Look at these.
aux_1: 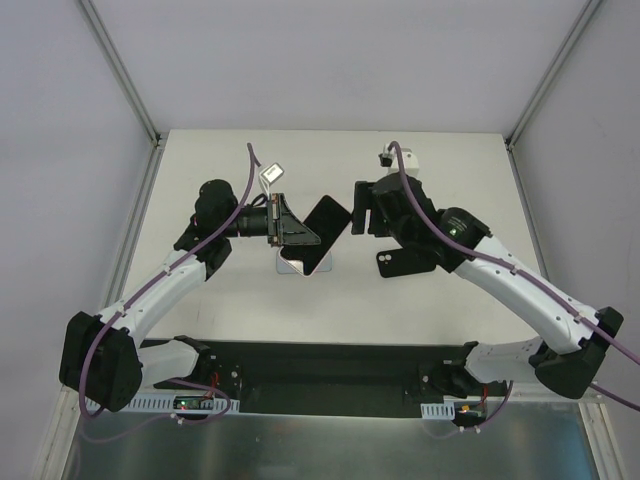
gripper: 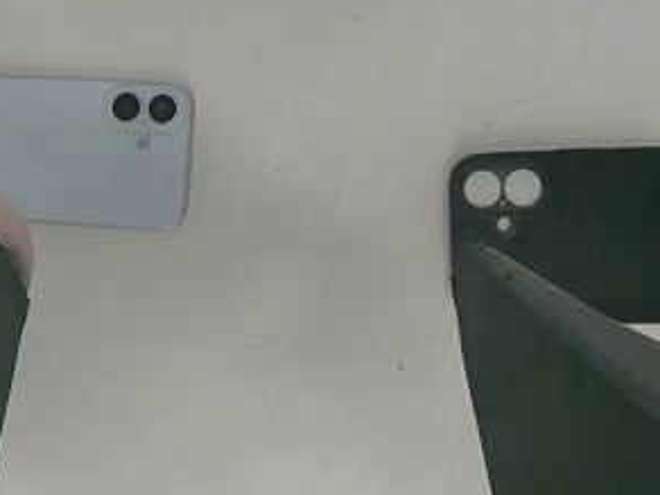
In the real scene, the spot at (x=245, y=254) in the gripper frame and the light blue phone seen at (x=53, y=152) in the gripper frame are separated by 11cm, point to point.
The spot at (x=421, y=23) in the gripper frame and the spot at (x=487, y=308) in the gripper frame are 29cm apart.
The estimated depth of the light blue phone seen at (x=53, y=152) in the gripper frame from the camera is 41cm.
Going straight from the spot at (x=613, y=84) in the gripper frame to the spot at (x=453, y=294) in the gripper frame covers 12cm.
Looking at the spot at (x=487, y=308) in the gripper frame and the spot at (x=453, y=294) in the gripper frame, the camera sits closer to the spot at (x=487, y=308) in the gripper frame.
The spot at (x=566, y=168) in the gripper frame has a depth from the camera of 40cm.
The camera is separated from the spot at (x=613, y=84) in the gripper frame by 40cm.
